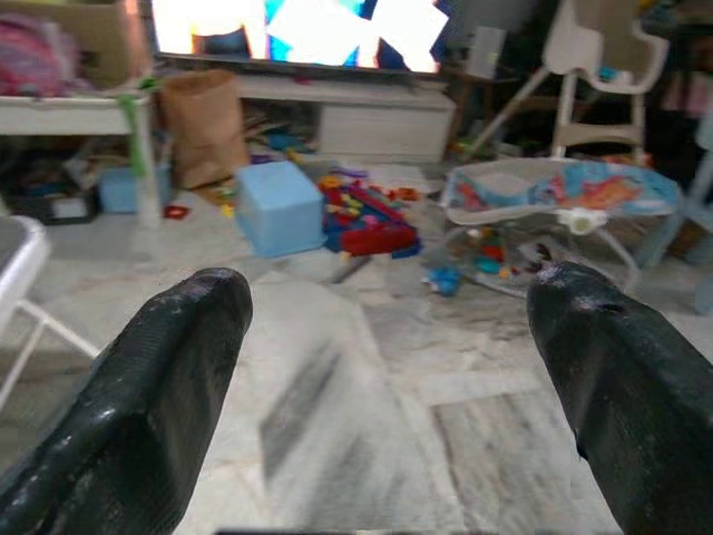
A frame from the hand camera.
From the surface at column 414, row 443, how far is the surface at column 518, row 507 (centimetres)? 23.4
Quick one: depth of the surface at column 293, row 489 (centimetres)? 86.7
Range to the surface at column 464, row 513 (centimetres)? 87.8
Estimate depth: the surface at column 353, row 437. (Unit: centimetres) 96.9
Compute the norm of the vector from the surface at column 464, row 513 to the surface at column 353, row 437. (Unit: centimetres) 25.9
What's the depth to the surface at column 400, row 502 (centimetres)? 87.8
